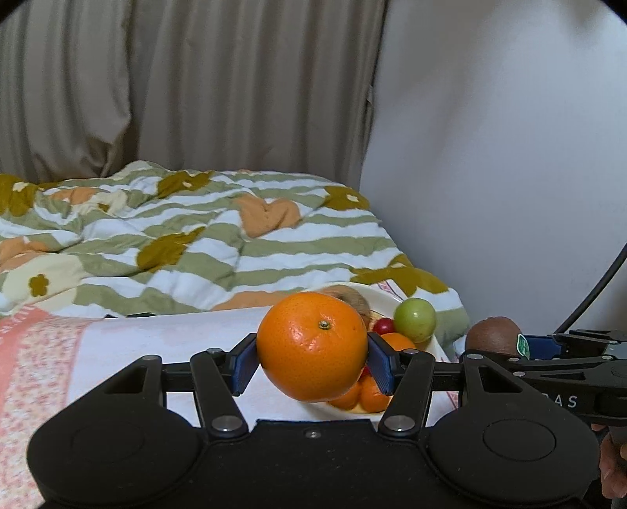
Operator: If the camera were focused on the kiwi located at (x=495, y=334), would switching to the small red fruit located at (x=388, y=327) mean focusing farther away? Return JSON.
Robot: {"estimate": "yes"}
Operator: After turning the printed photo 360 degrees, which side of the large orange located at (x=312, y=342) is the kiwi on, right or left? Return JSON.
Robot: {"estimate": "right"}
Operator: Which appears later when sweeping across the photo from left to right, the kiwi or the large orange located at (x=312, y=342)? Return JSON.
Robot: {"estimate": "the kiwi"}
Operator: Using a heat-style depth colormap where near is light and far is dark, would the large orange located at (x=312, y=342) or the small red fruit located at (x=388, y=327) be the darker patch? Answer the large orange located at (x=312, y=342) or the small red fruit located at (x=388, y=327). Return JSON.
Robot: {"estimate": "the small red fruit"}
